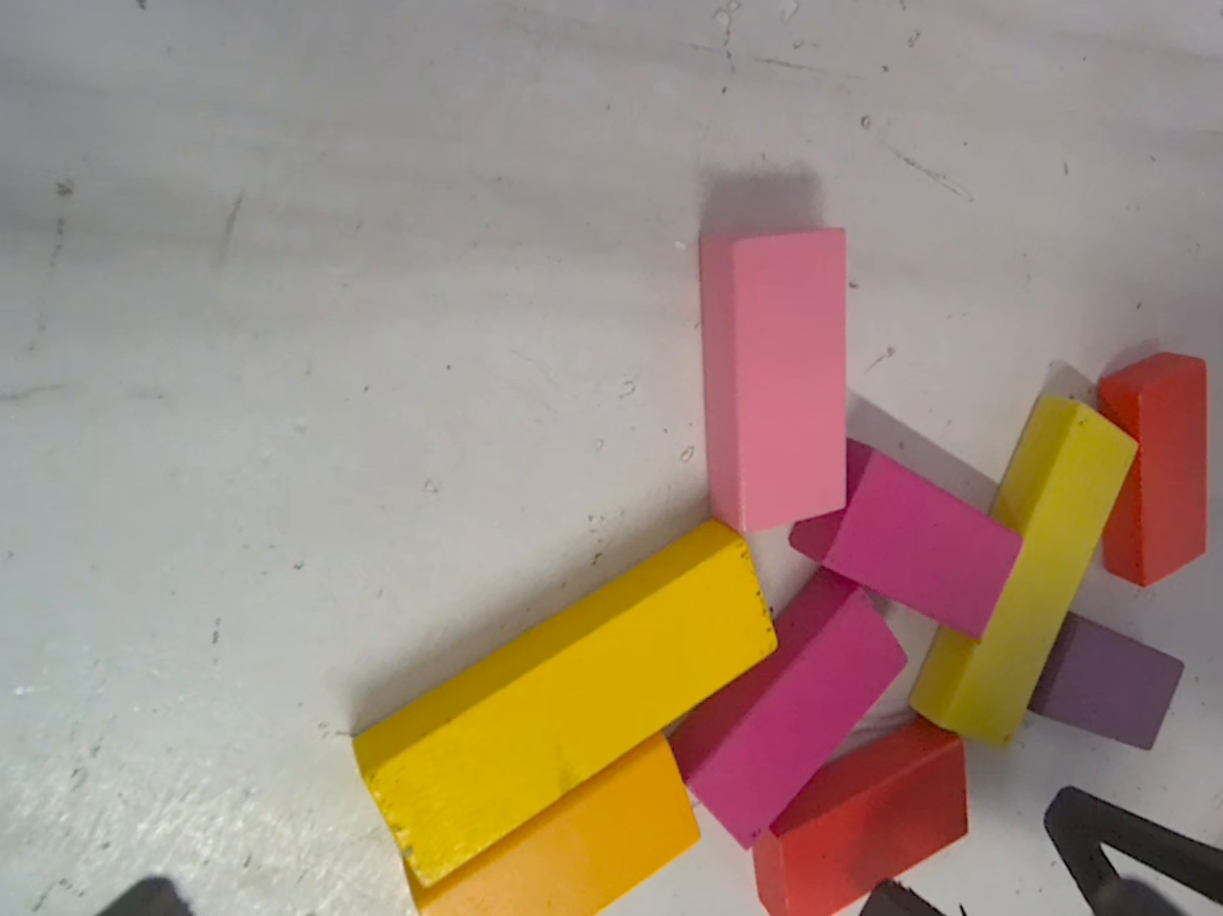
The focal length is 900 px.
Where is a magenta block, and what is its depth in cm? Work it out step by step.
Pixel: (756, 741)
Opposite edges: (701, 802), (877, 605)
Apparent size = √((877 − 701)² + (802 − 605)²) = 264 px
Physical size ≈ 5.9 cm
Depth = focal length × physical size ÷ apparent size = 900 × 5.9 ÷ 264 = 20.1 cm
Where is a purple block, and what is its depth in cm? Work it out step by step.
Pixel: (1104, 690)
Opposite edges: (1089, 731), (1126, 637)
Apparent size = √((1126 − 1089)² + (731 − 637)²) = 101 px
Physical size ≈ 2.8 cm
Depth = focal length × physical size ÷ apparent size = 900 × 2.8 ÷ 101 = 25.0 cm
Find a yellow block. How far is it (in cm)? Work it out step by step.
Pixel: (586, 684)
Opposite edges: (385, 816), (758, 588)
Apparent size = √((758 − 385)² + (816 − 588)²) = 437 px
Physical size ≈ 8.7 cm
Depth = focal length × physical size ÷ apparent size = 900 × 8.7 ÷ 437 = 17.9 cm
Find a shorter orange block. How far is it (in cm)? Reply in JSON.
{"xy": [622, 824], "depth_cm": 19.6}
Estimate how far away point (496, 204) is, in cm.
17.3
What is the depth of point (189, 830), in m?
0.171
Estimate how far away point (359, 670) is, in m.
0.179
